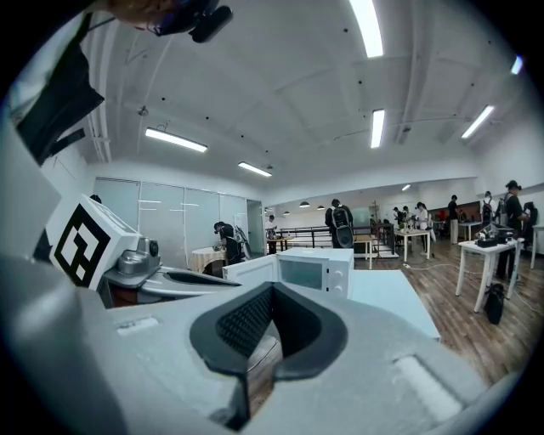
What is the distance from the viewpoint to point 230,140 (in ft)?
10.198

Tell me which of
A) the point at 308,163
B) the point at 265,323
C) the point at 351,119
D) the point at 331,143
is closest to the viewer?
the point at 265,323

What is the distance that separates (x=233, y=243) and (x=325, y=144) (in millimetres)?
3786

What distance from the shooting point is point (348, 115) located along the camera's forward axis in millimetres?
2309

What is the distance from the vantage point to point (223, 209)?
12.552 ft

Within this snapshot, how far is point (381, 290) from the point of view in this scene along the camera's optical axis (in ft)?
1.871

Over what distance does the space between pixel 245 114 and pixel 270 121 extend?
2.044 ft

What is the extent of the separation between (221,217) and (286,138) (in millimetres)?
3022

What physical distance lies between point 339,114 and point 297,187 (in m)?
2.755

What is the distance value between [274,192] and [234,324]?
17.070ft

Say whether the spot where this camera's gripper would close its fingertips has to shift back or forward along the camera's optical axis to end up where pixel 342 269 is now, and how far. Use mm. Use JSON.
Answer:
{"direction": "forward", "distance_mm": 403}

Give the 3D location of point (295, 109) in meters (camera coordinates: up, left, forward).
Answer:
(2.381, -0.482, 2.302)

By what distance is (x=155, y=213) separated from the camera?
2.278 m

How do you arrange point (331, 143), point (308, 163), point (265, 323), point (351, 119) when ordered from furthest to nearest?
point (308, 163)
point (331, 143)
point (351, 119)
point (265, 323)

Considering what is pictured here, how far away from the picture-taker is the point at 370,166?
10.687 ft

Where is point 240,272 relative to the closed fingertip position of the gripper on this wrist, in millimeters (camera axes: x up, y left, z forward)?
(-211, 153, 472)

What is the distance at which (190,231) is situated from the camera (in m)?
2.922

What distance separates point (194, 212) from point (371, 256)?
453.8 centimetres

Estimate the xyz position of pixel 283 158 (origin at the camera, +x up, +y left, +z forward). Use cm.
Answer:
(210.8, -36.0, 432.2)

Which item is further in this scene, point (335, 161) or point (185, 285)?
point (335, 161)

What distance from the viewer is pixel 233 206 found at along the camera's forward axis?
4143 mm

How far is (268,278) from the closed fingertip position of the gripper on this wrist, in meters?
0.674

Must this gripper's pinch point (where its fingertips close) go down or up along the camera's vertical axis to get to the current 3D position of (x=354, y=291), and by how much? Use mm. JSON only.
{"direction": "down", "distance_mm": 399}

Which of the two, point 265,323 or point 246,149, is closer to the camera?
point 265,323

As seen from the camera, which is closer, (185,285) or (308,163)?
(185,285)

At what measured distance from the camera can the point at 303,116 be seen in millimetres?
2514

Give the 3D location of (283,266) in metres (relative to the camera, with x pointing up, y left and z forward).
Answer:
(-0.320, -0.066, 0.806)
